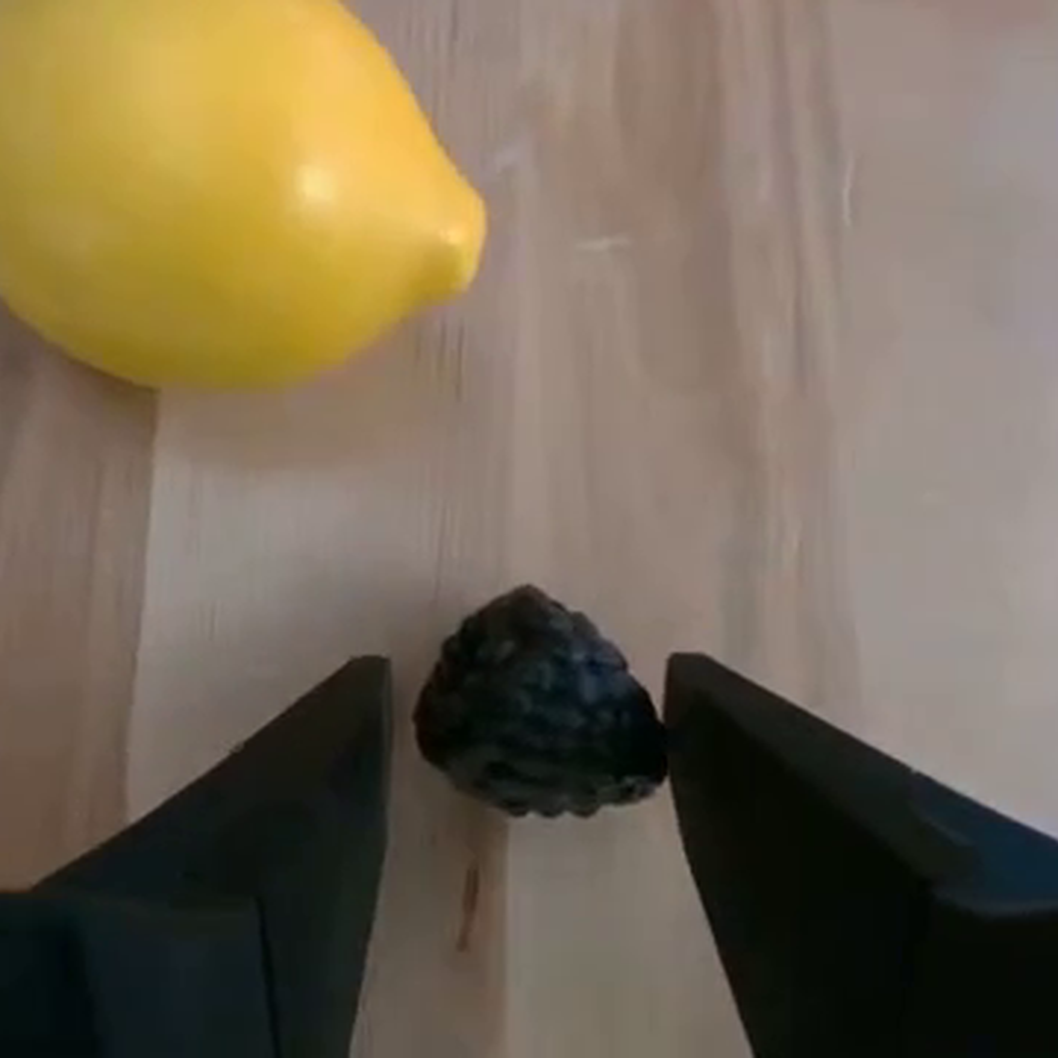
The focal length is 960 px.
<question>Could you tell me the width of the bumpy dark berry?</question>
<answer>About 26 millimeters across.</answer>
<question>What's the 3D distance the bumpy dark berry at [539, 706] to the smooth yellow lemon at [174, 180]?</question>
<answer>I'd say 61 millimeters.</answer>
